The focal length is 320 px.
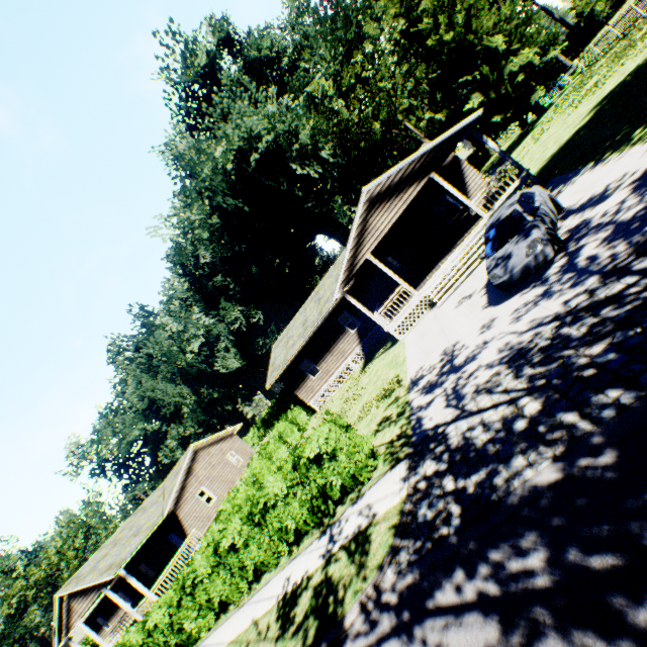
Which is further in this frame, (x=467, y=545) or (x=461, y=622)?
(x=467, y=545)

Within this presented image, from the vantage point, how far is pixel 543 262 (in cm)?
874

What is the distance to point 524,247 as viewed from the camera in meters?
8.97

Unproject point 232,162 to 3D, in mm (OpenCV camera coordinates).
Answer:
(-8789, -15491, 31078)

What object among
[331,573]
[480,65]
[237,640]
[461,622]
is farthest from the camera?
[480,65]

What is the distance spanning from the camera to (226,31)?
115ft

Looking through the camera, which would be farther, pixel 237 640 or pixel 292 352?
pixel 292 352

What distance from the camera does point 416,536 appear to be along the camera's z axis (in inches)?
239

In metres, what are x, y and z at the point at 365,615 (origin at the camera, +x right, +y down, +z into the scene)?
(0.75, 5.22, 5.79)

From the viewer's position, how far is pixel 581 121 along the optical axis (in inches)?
683

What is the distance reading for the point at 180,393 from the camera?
64000 mm

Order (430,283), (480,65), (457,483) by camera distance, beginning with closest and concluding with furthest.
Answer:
1. (457,483)
2. (430,283)
3. (480,65)

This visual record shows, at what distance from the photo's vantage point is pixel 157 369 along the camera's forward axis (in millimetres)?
62469

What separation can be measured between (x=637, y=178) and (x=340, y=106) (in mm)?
26817

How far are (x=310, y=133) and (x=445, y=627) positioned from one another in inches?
1348

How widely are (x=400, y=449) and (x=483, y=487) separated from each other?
3806 millimetres

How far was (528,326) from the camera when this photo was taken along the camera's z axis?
7.82 meters

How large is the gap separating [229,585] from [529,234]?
15503 mm

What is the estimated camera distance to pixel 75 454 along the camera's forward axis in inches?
2904

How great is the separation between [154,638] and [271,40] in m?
50.8

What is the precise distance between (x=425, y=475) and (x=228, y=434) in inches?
1207

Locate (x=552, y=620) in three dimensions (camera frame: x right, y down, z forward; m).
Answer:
(2.40, 3.11, 3.39)

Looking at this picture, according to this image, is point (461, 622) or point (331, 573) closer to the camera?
point (461, 622)
